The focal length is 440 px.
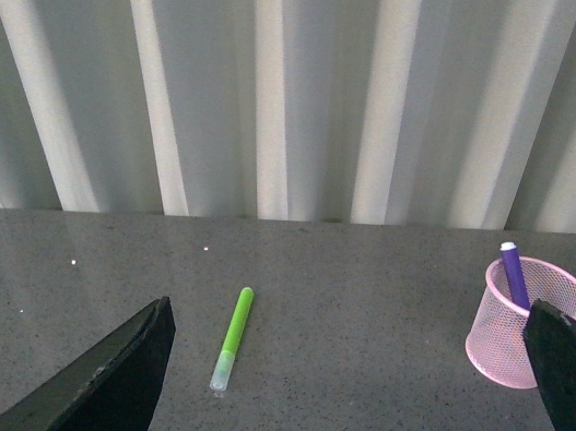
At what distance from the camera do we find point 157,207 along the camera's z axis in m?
0.708

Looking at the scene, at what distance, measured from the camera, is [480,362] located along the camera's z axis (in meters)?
0.421

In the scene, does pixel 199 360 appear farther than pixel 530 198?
No

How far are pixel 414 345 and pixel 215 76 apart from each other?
0.422 m

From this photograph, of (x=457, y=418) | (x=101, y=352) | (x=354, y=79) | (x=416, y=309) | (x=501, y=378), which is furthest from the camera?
(x=354, y=79)

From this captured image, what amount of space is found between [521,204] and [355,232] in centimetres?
27.9

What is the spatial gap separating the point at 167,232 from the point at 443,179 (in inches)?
16.69

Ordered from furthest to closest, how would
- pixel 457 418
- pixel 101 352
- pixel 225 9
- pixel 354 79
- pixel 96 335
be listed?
pixel 354 79
pixel 225 9
pixel 96 335
pixel 457 418
pixel 101 352

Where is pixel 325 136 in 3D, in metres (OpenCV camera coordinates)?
(0.053, -0.112, 0.625)

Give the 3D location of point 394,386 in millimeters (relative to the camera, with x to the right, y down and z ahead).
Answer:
(101, 163, 405)

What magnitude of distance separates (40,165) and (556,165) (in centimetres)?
77.4

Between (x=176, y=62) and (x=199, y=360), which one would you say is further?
(x=176, y=62)

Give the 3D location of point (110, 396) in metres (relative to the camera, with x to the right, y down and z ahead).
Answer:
(-0.030, 0.031, 0.074)

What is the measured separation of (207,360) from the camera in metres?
0.428

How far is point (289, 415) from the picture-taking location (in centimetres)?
37.7

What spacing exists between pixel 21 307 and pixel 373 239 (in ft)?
1.472

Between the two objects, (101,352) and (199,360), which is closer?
(101,352)

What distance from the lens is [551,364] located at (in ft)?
0.284

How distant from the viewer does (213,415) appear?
0.376 m

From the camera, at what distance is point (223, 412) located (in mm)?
378

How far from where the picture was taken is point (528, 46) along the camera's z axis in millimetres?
516

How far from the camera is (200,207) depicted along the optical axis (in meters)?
0.671

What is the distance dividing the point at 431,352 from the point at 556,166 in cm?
38.6
